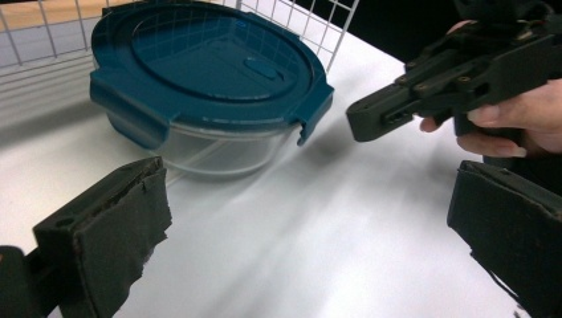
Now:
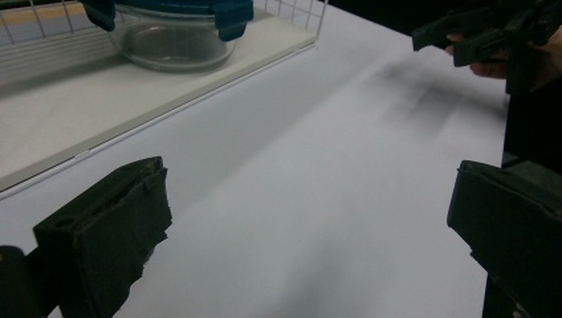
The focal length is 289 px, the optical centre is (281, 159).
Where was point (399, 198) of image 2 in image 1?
out of view
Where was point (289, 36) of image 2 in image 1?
hidden
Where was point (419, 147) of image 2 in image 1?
[447, 239]
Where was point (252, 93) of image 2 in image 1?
hidden
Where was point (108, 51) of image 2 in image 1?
[67, 96]
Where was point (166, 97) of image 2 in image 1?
hidden
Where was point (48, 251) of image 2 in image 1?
on the gripper
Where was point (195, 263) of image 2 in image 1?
out of view
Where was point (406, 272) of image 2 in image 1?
out of view
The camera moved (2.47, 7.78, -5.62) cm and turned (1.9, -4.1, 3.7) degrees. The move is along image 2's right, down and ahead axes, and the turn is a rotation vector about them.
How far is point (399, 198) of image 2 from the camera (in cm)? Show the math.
Match in image 1: out of view, so can't triangulate
Depth by eye ≈ 23.3 cm
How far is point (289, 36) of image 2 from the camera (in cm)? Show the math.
Match in image 1: hidden, so can't triangulate
Depth by eye ≈ 39.4 cm
